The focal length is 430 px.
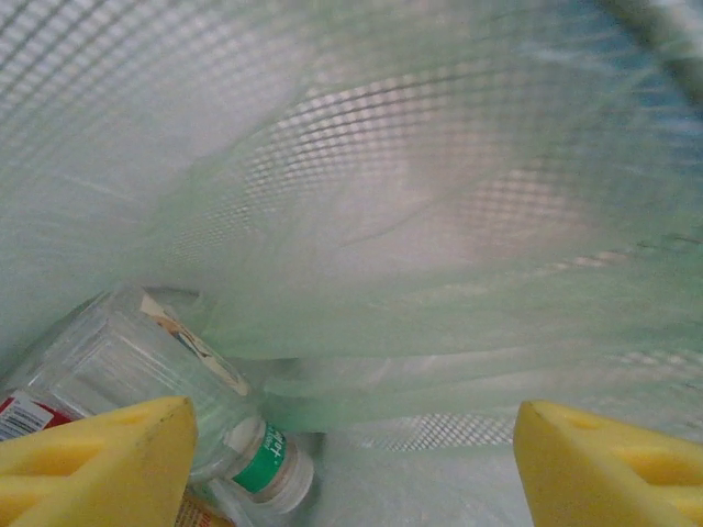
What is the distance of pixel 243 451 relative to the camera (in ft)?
0.814

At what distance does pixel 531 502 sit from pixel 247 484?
7.96 inches

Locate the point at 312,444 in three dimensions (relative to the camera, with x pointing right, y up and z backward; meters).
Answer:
(-0.024, -0.117, -0.278)

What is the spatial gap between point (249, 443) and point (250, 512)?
44mm

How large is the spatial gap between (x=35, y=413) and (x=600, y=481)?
0.831 ft

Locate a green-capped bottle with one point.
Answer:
(166, 379)

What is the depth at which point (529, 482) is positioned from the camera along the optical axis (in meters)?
0.087

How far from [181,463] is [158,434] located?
15 mm

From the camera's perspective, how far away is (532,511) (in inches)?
3.43

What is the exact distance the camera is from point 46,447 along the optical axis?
0.070 meters

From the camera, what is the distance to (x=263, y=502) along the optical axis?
0.253 metres

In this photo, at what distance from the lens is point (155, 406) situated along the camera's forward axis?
0.083 metres

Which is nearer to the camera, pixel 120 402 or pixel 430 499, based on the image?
pixel 430 499

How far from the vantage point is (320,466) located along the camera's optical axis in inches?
10.68

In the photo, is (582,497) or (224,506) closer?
(582,497)

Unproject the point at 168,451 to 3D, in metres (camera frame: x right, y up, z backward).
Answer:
(-0.034, -0.036, -0.081)

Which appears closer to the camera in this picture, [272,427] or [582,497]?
[582,497]

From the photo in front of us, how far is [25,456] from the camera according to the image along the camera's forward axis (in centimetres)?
6.6
